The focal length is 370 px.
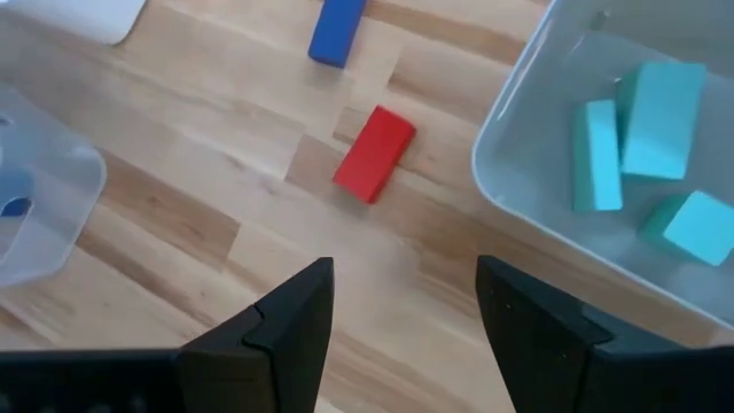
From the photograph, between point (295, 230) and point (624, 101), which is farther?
point (295, 230)

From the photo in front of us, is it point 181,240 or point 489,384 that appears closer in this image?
point 489,384

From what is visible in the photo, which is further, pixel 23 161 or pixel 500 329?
pixel 23 161

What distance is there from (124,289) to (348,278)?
0.651 feet

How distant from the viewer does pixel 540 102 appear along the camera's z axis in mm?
240

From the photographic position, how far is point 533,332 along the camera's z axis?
0.074 m

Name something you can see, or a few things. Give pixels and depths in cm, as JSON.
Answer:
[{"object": "red block", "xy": [375, 152], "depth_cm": 25.0}, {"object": "white bin", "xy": [516, 195], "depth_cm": 24.4}]

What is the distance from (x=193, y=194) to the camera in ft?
0.984

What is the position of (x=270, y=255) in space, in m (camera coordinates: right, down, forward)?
(-0.079, 0.036, 0.283)

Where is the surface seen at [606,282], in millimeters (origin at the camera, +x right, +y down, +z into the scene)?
(144, 47, 231)

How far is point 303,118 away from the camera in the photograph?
0.280 meters

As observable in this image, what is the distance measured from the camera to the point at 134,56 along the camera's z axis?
1.043 ft

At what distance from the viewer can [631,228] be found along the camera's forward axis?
227 mm

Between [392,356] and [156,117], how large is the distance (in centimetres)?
27.0

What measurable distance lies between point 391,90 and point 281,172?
0.335 ft

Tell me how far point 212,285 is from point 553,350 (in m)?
0.279

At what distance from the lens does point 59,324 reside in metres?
0.327

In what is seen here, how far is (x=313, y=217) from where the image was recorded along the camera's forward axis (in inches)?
10.86
